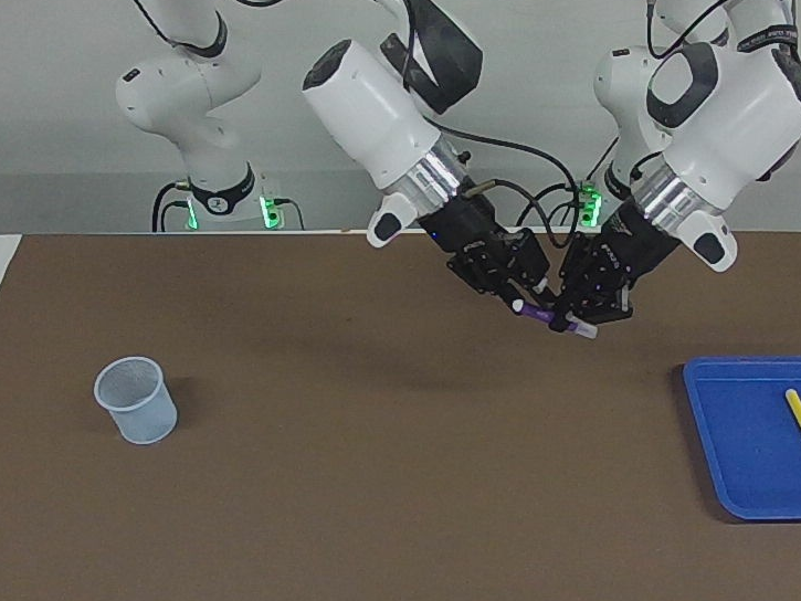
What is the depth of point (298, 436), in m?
0.993
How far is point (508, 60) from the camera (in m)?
1.658
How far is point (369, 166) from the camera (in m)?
0.692
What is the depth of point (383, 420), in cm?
101.4
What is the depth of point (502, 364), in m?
1.073
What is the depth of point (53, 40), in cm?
155.9
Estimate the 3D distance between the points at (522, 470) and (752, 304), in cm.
51.8
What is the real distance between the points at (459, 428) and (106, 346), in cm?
57.6
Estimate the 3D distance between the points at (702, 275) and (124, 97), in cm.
99.5
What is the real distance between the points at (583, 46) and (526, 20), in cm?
16.3
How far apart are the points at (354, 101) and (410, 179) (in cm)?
9.1
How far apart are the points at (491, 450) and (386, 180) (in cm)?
45.0
